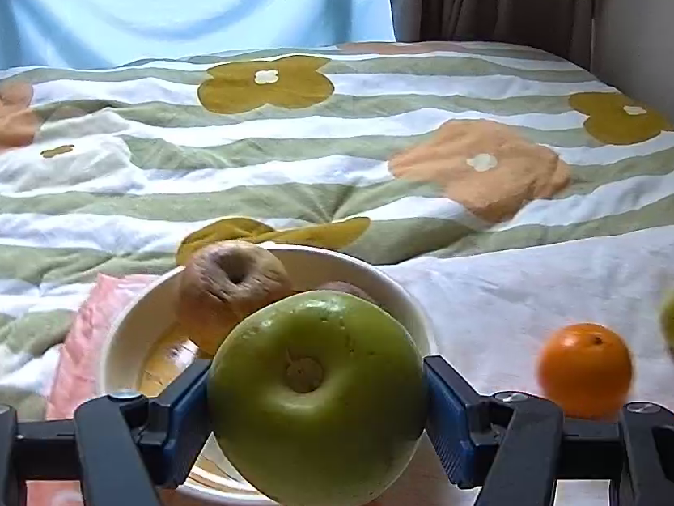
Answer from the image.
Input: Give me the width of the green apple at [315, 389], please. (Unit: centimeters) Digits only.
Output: 4.7
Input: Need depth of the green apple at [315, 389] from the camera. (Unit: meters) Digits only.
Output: 0.120
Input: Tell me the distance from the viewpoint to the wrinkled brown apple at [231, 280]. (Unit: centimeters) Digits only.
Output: 35.3
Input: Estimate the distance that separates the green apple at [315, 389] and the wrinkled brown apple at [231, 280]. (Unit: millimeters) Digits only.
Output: 239
